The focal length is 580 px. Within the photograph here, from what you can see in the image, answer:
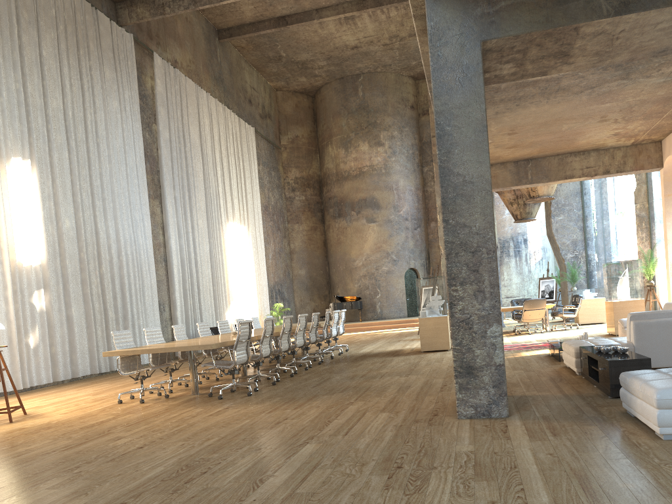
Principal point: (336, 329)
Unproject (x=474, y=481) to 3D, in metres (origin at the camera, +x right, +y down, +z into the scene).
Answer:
(0.82, 0.89, 3.41)

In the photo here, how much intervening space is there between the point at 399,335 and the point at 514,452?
14821 mm

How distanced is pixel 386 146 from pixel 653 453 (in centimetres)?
2444

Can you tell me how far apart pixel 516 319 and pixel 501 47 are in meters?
10.3

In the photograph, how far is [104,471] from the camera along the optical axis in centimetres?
439

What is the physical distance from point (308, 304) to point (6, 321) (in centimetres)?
1818

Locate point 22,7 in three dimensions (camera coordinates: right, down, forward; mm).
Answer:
(-6170, -6348, 11355)

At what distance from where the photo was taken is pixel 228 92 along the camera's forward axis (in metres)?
21.6

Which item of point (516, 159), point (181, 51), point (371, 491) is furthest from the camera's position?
point (181, 51)

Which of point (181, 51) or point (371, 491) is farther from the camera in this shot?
point (181, 51)

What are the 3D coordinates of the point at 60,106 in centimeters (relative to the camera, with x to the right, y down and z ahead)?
(-584, -474, 1224)

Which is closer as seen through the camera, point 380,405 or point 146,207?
point 380,405

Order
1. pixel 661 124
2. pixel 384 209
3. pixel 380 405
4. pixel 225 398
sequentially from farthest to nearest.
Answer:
pixel 384 209, pixel 661 124, pixel 225 398, pixel 380 405

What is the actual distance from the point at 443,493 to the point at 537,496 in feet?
1.63

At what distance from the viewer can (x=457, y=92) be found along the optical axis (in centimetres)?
502

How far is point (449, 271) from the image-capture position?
5122 mm

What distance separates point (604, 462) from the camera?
3547 millimetres

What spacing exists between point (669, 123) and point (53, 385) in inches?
500

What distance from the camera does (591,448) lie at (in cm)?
388

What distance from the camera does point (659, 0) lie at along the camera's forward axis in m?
4.62

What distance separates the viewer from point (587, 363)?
21.6ft

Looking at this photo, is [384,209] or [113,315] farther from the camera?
[384,209]

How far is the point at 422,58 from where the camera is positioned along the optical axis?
6.60 metres
